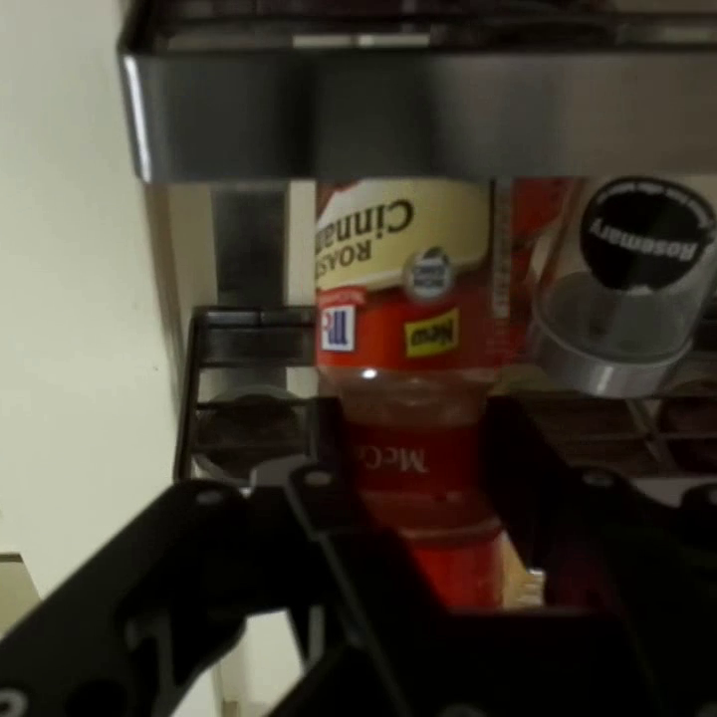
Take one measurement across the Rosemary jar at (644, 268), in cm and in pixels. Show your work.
Real size ≈ 4.0 cm
Edge pixels: (560, 226), (706, 300)
Size in the image = √((706 - 560)² + (300 - 226)²) = 164 px
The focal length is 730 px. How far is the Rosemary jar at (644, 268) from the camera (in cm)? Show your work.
Distance = focal length × real size / size in the image = 730 × 4.0 / 164 = 17.8 cm
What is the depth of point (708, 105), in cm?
13.6
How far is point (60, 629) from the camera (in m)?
0.089
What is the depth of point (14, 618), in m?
0.578
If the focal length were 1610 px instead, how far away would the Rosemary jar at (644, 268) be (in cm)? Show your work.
Distance = focal length × real size / size in the image = 1610 × 4.0 / 164 = 39.3 cm
